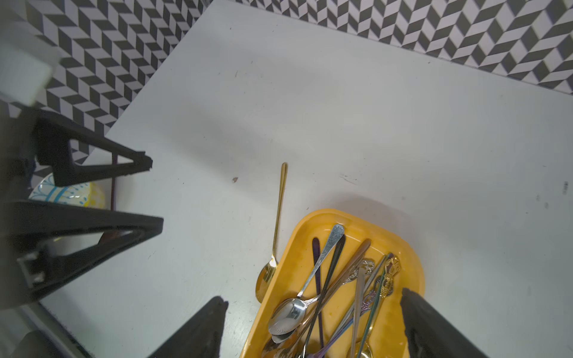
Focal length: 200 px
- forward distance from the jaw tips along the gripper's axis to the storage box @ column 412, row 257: 11.4 centimeters
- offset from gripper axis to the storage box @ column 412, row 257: 12.9 centimeters right and 8.4 centimeters down
